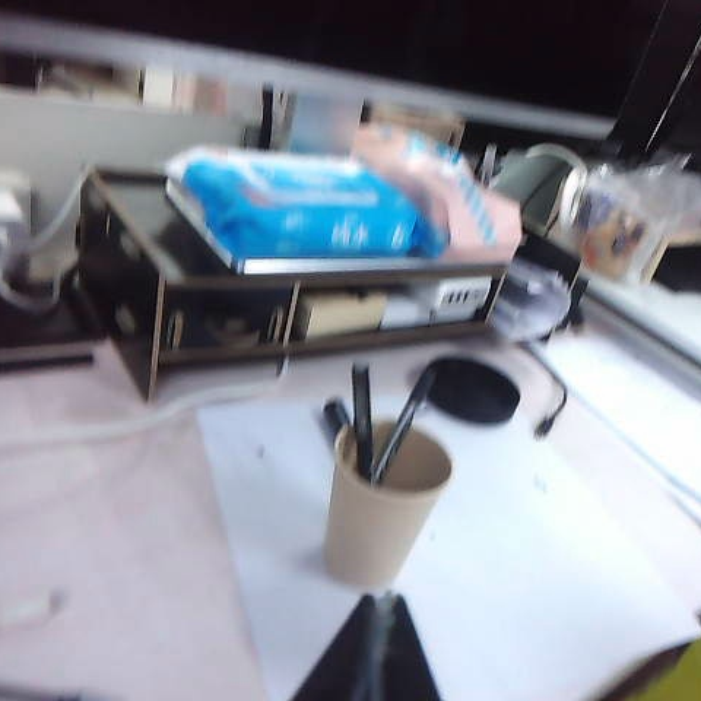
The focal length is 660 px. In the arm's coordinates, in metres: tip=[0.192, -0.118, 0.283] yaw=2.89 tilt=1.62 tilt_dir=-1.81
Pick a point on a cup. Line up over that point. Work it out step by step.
Cup: pixel (384, 504)
Going straight down, the gripper lands: below the picture
Gap right in the picture: about 0.017 m
Gap up in the picture: about 0.232 m
Picture right, in the arm's axes = (cos(yaw), sin(yaw)) = (cos(2.89), sin(2.89)) = (-0.969, 0.249)
Picture up, in the arm's axes = (-sin(yaw), cos(yaw)) = (-0.249, -0.969)
Move = gap right * picture right + gap up * picture up = 0.017 * (-0.969, 0.249) + 0.232 * (-0.249, -0.969) = (-0.074, -0.221) m
Target = tip + move = (0.192, -0.118) + (-0.074, -0.221) = (0.118, -0.339) m
Distance to move = sqrt((-0.074)^2 + (-0.221)^2) = 0.233 m
Lined up to begin with (within 0.02 m)? 0.233 >= 0.02, so no
